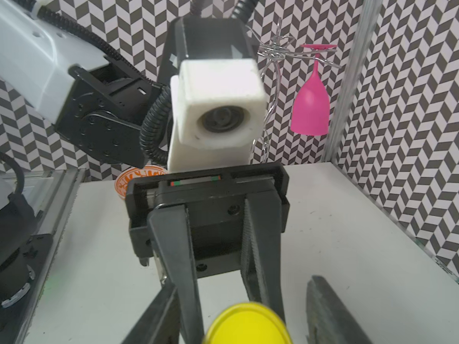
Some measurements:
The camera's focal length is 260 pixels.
[request] What is the vertical displacement of the smooth yellow plastic lid from the gripper axis in the end effector's frame?
[reply] 0.3 inches down
